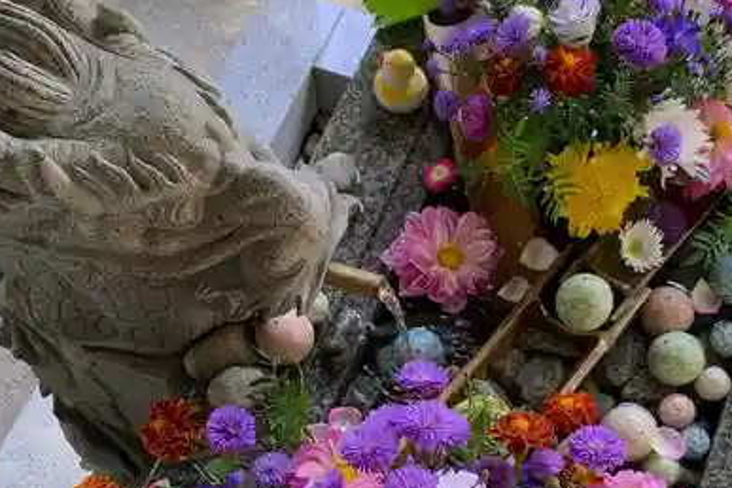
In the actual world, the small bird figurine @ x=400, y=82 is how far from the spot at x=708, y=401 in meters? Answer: 0.40 meters
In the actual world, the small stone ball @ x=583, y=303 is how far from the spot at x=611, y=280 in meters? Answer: 0.06 meters
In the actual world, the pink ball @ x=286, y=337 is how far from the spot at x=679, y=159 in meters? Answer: 0.35 meters
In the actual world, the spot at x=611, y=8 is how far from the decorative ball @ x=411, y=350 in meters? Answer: 0.32 meters
